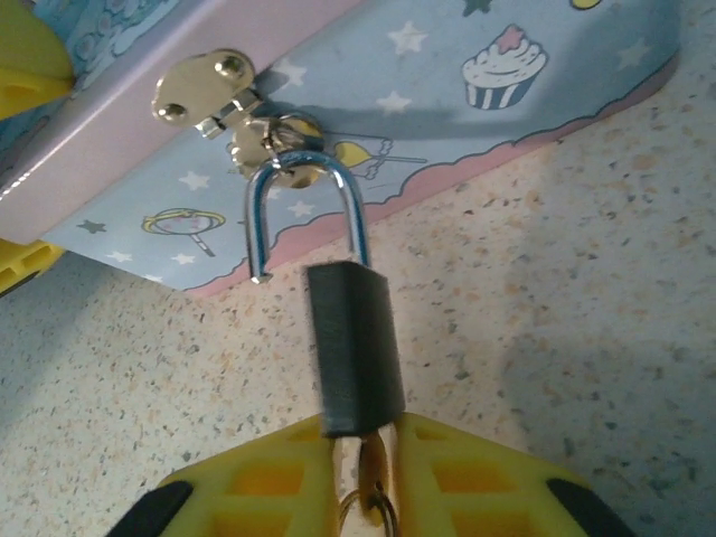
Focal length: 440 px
What is the Euclidean distance from the gripper fingertips to the key located at (x=364, y=476) (centimetres)? Return JSON.
Answer: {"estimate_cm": 0.8}
How far is the fingertip position from the padlock located at (x=354, y=347) (centimetres)? Return JSON.
Answer: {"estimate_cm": 3.0}
Is the shiny gold clasp located at (x=207, y=87) positioned less than 10 centimetres from the arm's fingertips? Return JSON.
Answer: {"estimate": true}
